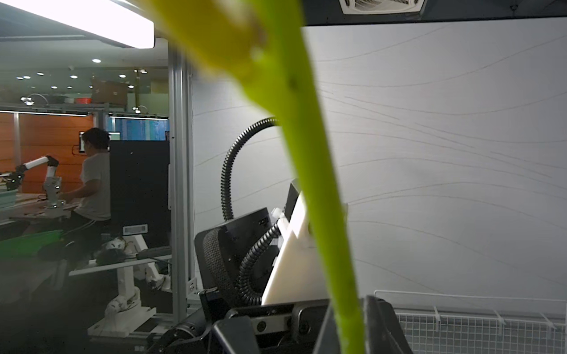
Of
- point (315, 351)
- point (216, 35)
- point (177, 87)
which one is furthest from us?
point (177, 87)

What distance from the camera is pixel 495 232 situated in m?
0.54

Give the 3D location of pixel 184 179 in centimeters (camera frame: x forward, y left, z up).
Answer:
(70.3, 20.1, 0.1)

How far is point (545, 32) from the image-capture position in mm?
471

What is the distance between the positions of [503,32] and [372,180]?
1.255ft

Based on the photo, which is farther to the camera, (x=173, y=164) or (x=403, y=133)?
(x=173, y=164)

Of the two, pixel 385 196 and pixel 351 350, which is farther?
pixel 385 196

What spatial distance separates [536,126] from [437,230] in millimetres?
277

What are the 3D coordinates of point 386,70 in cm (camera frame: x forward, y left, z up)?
(57.3, -21.3, 20.7)

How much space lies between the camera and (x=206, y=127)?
2.255ft

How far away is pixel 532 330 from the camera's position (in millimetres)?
517

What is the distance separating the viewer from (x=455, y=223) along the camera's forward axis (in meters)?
0.56

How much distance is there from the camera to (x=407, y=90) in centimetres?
56.4

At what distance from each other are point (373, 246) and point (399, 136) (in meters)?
0.22

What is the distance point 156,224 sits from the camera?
86.5 cm

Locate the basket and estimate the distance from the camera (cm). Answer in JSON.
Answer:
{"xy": [513, 346], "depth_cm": 52.9}

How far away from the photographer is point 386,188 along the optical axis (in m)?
0.60

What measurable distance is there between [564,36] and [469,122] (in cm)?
24.0
